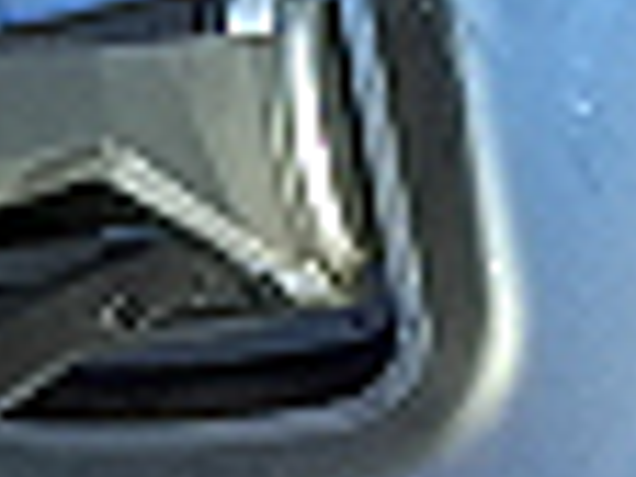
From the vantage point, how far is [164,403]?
0.426m

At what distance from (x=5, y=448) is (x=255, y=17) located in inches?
9.47

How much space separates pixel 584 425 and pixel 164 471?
0.173m

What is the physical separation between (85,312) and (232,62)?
101 mm

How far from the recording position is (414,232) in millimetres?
391

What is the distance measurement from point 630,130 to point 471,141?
56mm

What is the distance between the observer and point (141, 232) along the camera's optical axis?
27.3 cm

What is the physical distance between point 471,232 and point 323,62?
9.2 centimetres

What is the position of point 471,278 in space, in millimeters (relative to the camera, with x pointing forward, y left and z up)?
(389, -57, -14)

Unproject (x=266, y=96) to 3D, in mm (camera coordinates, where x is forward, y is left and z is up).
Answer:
(320, 17, 46)

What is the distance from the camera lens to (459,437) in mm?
399

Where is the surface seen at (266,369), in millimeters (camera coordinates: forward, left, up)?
(435, 23, -56)

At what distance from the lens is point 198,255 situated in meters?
0.288

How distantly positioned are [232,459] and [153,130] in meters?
0.205

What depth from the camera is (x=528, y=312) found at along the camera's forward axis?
38.6 cm

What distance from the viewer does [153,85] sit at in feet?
0.842

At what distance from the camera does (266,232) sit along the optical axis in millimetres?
308

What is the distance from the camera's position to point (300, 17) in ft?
1.101
